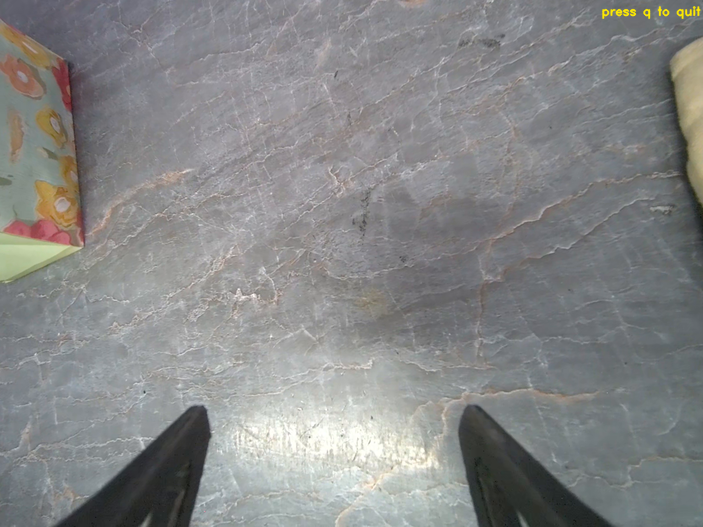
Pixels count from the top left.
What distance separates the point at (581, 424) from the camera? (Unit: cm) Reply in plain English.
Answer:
The picture puts the point at (581, 424) at a depth of 17 centimeters.
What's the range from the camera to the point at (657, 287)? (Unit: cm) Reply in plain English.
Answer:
The z-distance from the camera to the point at (657, 287) is 17 centimeters.
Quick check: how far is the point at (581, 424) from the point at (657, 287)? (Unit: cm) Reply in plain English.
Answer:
The straight-line distance between the point at (581, 424) and the point at (657, 287) is 8 centimeters.
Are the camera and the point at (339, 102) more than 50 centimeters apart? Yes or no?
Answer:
no
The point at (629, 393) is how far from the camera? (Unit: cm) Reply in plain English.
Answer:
Measured from the camera, the point at (629, 393) is 17 centimeters away.
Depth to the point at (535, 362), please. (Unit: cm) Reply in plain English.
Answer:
Relative to the camera, the point at (535, 362) sits at a depth of 18 centimeters.
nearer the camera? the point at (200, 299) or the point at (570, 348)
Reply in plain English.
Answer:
Comparing the point at (200, 299) and the point at (570, 348), the smaller distance from the camera belongs to the point at (570, 348).
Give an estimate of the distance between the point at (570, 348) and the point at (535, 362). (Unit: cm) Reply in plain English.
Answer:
The estimated distance from the point at (535, 362) to the point at (570, 348) is 2 centimeters.
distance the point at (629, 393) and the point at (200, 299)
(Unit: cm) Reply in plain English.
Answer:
Taking depth into account, the point at (629, 393) and the point at (200, 299) are 28 centimeters apart.
